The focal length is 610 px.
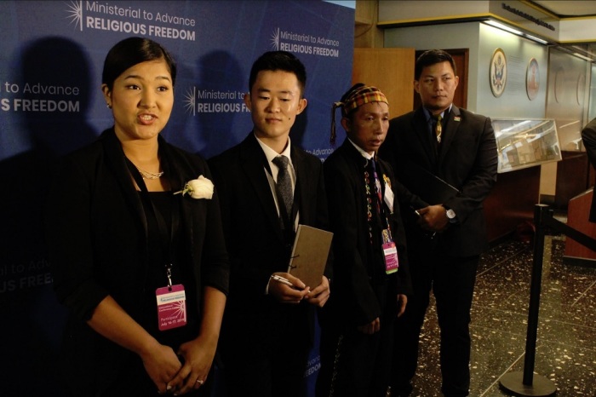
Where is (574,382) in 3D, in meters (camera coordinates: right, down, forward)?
(1.58, 1.05, 3.50)

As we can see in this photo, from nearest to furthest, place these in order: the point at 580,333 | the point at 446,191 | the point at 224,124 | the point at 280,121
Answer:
the point at 280,121, the point at 224,124, the point at 446,191, the point at 580,333

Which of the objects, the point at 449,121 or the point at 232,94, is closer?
the point at 232,94

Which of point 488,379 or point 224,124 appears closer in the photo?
point 224,124

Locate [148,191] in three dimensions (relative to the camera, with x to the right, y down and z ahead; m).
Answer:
(-0.41, -0.02, 1.67)

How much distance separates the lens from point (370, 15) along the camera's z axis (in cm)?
908

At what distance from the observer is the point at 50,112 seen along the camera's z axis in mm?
1850

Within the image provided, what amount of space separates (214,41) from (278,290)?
3.40 ft

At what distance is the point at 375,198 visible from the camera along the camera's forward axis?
2.50m

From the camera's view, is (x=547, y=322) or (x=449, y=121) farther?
(x=547, y=322)

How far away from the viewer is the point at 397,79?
8008 millimetres

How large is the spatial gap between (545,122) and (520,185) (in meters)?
0.89

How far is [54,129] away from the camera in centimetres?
187

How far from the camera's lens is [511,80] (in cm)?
1016

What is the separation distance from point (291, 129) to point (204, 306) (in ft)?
4.20

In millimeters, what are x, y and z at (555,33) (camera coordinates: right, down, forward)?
(4846, -3100, 11508)

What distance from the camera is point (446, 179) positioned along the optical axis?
3.03 m

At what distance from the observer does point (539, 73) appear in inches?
458

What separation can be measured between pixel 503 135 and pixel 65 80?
5.85 m

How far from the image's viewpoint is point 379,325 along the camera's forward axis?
96.4 inches

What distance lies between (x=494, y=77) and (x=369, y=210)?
25.0 ft

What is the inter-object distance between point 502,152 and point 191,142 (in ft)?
16.8

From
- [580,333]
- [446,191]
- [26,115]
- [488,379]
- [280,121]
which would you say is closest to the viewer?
[26,115]
